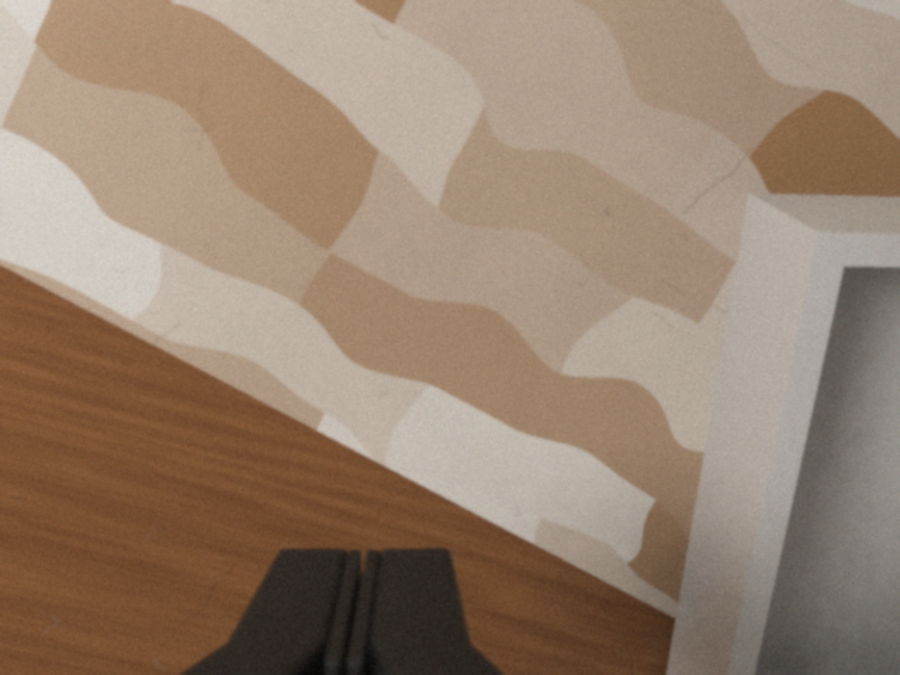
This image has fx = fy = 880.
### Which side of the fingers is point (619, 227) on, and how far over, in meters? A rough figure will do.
That's 0.05 meters right.

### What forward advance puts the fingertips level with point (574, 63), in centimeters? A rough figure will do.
Approx. 7 centimeters.

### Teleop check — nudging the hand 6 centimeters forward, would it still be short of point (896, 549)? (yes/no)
Yes

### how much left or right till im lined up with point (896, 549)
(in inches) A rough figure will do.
Just about 5 inches right.

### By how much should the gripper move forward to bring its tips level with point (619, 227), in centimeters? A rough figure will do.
7 centimeters along the approach axis.

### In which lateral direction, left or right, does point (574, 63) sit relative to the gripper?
Confirmed: right.

